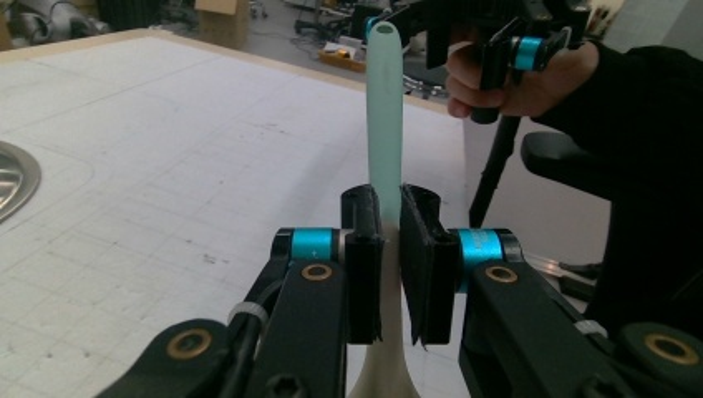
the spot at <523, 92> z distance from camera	27.9 cm
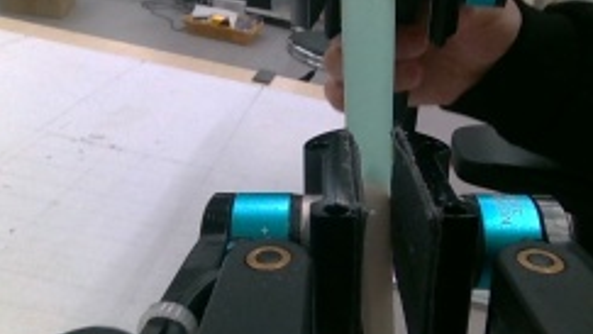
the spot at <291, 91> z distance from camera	55.9 cm
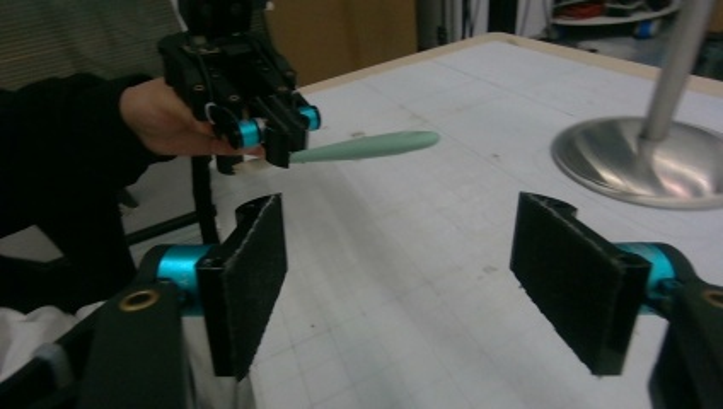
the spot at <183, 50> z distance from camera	23.3 cm
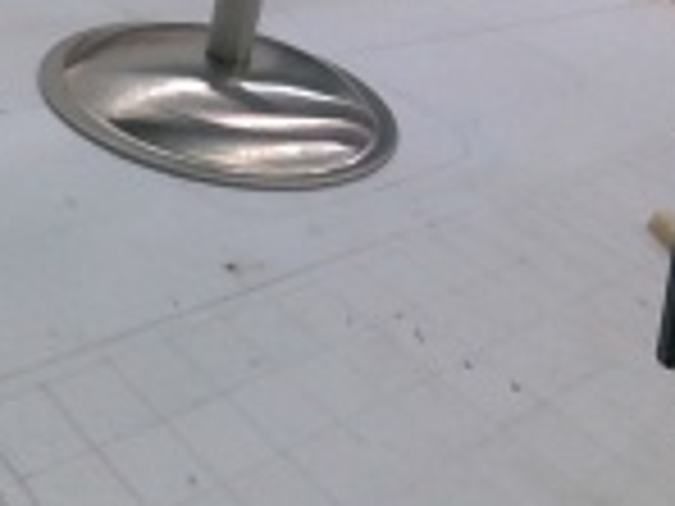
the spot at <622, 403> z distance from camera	30.1 cm
